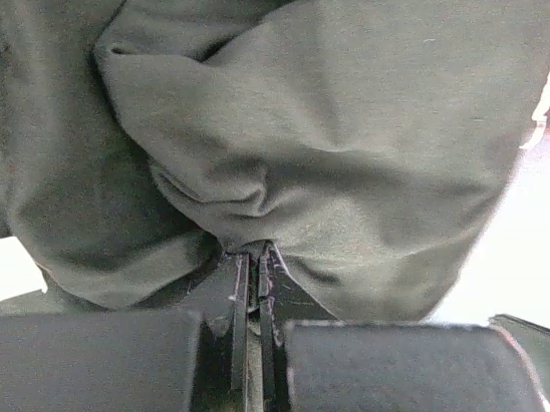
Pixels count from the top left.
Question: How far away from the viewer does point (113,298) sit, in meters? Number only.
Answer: 0.159

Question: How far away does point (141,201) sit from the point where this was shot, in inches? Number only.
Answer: 5.6

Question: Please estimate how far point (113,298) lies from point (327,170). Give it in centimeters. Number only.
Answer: 10.1

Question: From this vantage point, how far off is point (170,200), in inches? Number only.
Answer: 5.2

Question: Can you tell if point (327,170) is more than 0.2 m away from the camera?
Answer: no

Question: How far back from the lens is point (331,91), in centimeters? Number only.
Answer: 12.9

